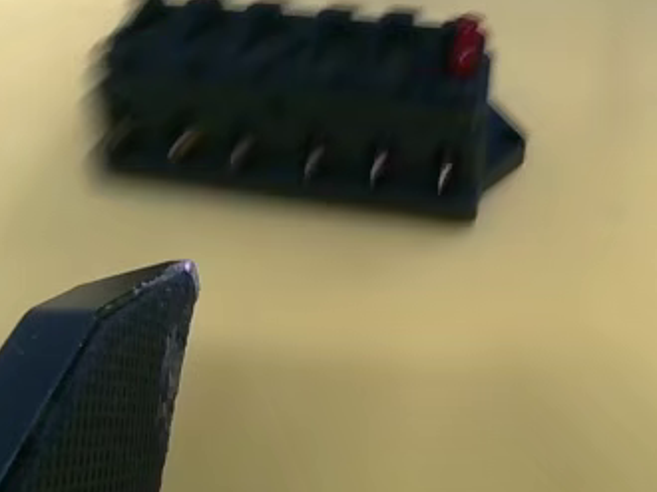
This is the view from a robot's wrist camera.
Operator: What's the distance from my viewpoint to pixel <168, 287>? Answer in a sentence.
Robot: Pixel <168, 287> sits about 9.5 cm away.
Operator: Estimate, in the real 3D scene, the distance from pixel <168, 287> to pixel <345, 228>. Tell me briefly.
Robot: About 8.4 cm, straight-line.
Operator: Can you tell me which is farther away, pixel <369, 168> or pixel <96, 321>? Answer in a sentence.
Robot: I think pixel <369, 168>.
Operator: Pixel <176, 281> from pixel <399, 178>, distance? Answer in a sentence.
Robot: They're about 8.3 cm apart.
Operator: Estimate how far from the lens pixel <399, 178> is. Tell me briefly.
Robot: 17.2 cm from the camera.
